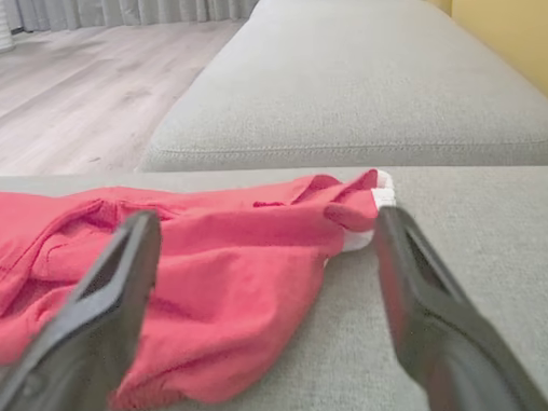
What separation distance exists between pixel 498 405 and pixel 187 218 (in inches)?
8.85

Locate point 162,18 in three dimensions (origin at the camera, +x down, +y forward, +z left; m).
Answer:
(-1.347, 3.755, 0.808)

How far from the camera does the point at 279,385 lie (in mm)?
245

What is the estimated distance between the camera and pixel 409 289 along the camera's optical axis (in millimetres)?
85

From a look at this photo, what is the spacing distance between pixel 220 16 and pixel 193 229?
3.712 m

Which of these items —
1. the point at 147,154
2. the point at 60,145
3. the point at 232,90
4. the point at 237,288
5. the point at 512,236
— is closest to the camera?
the point at 237,288

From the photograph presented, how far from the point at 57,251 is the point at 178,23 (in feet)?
12.361

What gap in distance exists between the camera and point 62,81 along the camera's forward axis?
7.938 feet

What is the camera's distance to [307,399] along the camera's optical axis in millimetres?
238

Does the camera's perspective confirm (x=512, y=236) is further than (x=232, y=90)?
No

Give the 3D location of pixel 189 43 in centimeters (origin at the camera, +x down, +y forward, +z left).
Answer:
(-93.4, 301.4, 49.0)

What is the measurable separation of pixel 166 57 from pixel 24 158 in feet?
4.187

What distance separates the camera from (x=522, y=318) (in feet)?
0.903

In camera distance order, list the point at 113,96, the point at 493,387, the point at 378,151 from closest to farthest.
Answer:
the point at 493,387 < the point at 378,151 < the point at 113,96

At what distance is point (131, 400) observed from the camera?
22.8 cm

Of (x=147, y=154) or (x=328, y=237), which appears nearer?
(x=328, y=237)

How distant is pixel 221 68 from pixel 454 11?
2.846ft

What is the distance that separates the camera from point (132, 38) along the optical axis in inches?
130.46

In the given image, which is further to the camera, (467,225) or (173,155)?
(173,155)

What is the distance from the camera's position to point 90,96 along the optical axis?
2137 mm

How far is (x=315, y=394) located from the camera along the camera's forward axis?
0.788ft

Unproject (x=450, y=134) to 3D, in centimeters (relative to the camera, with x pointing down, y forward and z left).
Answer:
(-8.2, 61.2, -20.2)

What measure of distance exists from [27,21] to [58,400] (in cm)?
446.4
